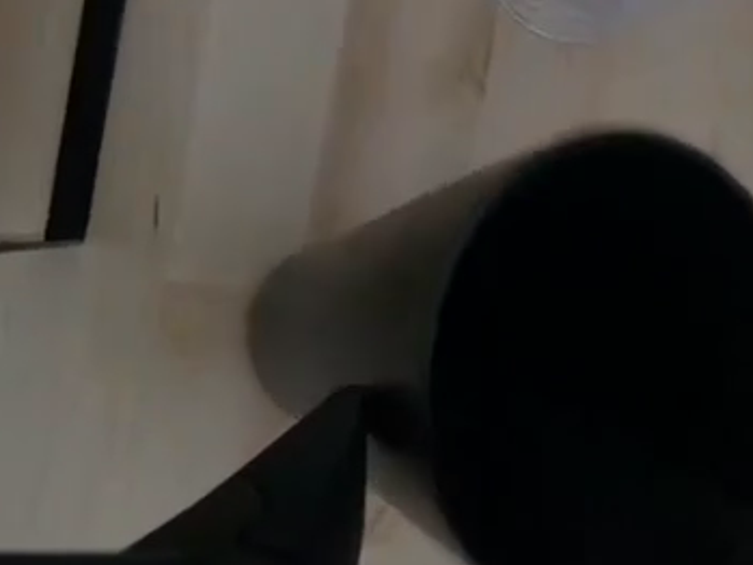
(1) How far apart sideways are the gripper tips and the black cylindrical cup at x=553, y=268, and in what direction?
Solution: Something like 2.5 centimetres right.
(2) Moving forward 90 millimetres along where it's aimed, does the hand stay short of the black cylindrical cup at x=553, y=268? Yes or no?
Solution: no
